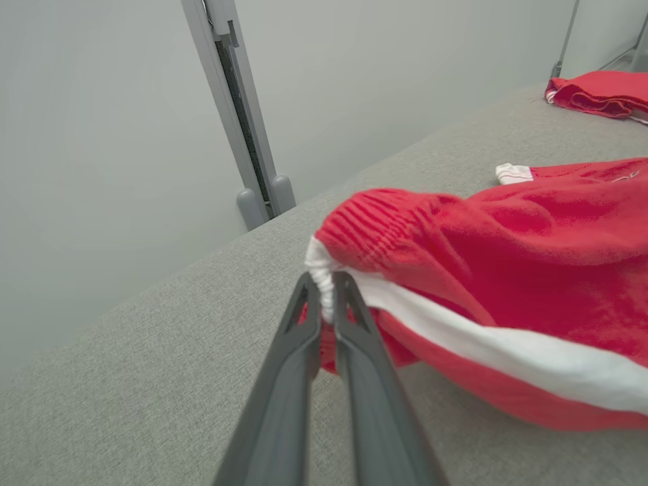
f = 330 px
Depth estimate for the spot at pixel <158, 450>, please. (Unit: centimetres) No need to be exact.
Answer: Its depth is about 18 centimetres.
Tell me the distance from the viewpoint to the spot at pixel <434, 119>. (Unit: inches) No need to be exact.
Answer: It's roughly 34 inches from the lens.
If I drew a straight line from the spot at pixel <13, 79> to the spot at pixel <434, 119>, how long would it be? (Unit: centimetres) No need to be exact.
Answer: ~81 centimetres
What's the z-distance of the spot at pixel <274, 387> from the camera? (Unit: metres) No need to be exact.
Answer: Close to 0.07 metres.
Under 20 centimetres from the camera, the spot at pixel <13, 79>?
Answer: No.
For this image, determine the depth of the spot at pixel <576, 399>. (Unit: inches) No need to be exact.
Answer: I'd say 4 inches.
